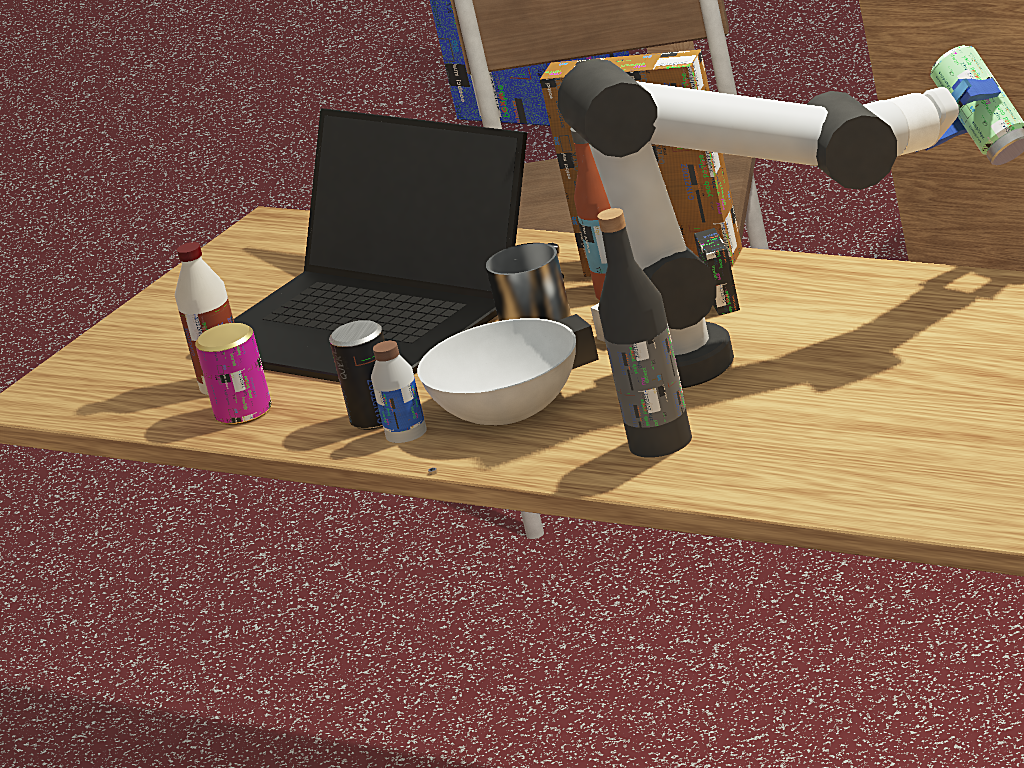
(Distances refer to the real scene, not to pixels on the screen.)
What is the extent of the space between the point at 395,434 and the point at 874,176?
2.182 ft

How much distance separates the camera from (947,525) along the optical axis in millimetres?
5086

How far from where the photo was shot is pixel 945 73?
18.344 ft

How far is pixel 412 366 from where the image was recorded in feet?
18.837

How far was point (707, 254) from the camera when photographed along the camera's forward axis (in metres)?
5.675

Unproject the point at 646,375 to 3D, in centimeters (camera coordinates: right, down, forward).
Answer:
(15.7, -1.0, 534.7)

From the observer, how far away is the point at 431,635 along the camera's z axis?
6.917 meters

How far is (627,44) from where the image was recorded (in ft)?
23.517

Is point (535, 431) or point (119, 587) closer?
point (535, 431)

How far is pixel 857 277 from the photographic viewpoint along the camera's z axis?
18.791 ft

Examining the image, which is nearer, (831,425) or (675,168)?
(831,425)

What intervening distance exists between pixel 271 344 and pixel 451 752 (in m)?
0.928

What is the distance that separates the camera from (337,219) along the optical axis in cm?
605.0

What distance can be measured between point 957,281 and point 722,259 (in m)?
0.292

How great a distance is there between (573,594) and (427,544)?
34.7 centimetres

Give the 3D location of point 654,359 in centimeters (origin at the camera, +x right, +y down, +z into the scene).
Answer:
(16.6, -2.9, 534.2)

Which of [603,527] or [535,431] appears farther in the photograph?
[603,527]

